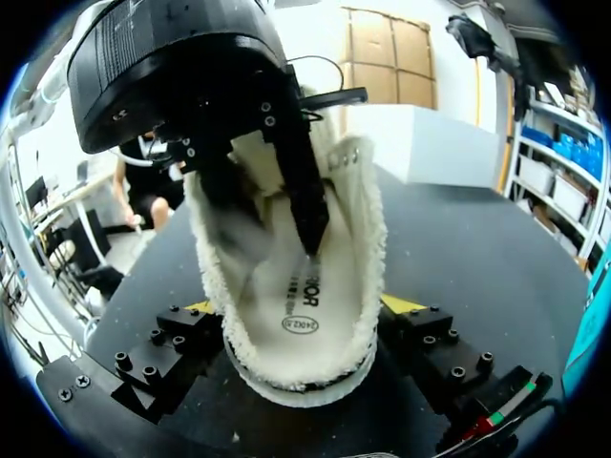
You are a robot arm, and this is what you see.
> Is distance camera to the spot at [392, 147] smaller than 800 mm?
yes
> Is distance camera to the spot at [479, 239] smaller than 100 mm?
no
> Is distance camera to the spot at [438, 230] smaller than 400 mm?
yes
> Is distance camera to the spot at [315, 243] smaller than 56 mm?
no
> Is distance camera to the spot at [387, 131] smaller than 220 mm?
no
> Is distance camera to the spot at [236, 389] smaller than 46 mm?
no
